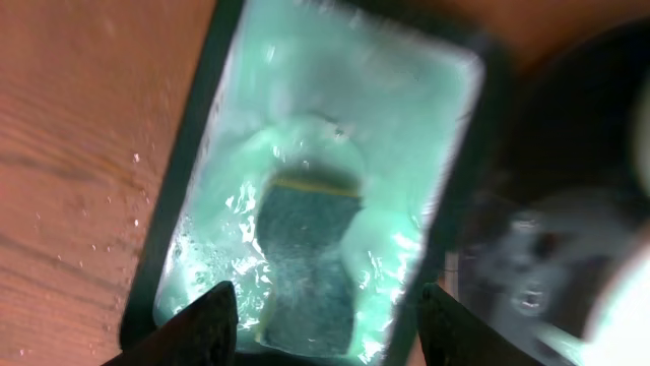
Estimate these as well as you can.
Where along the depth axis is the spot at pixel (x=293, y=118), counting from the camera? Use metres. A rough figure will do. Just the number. 0.23
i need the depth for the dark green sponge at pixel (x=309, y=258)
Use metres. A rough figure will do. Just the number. 0.23
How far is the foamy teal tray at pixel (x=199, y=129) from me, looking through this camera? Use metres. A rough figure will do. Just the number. 0.22
